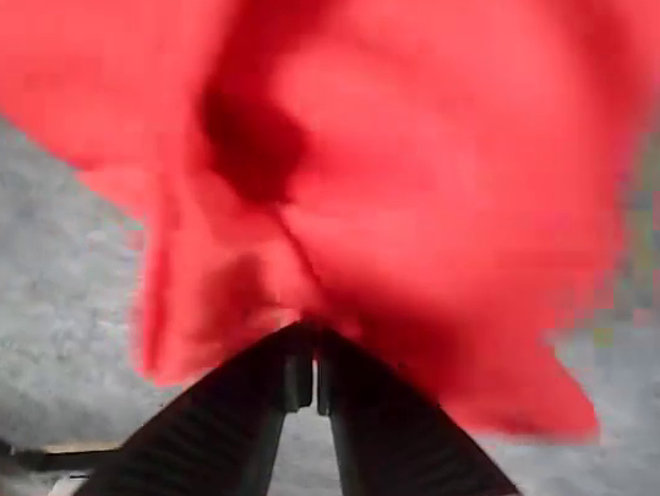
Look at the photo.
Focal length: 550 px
pixel (527, 17) camera range: 9.0 cm
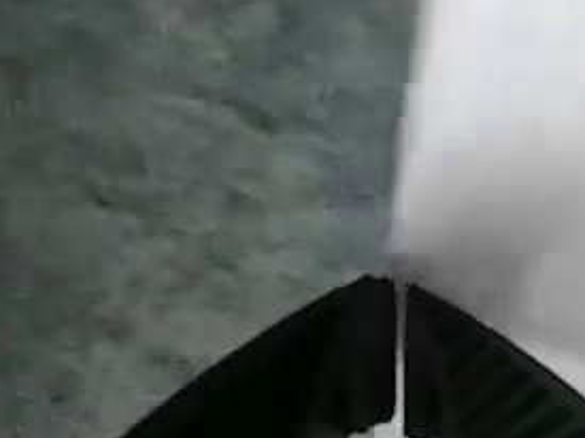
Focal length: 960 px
pixel (549, 328) camera range: 14.4 cm
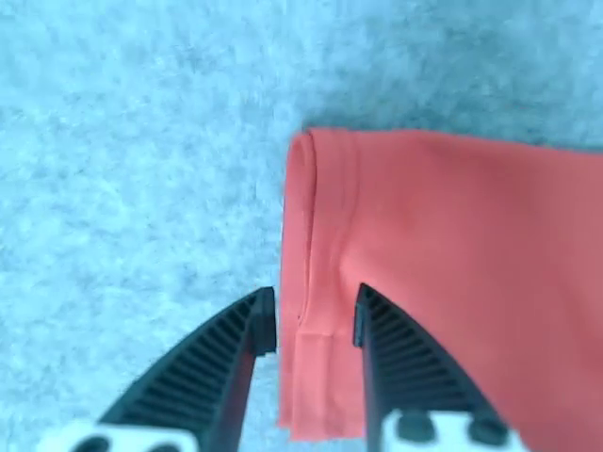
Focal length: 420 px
pixel (175, 153) camera range: 19.4 cm
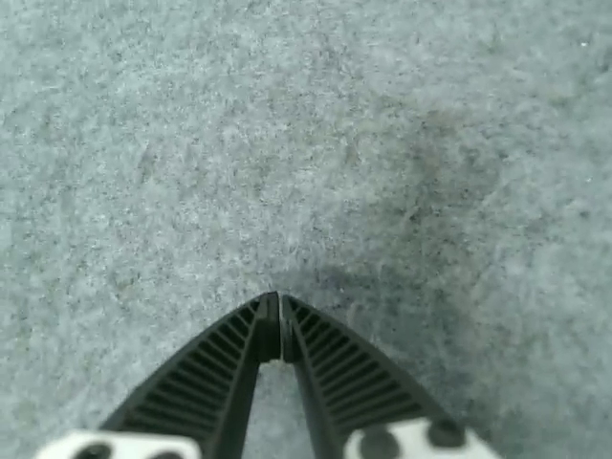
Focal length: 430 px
pixel (328, 285) camera range: 16.5 cm
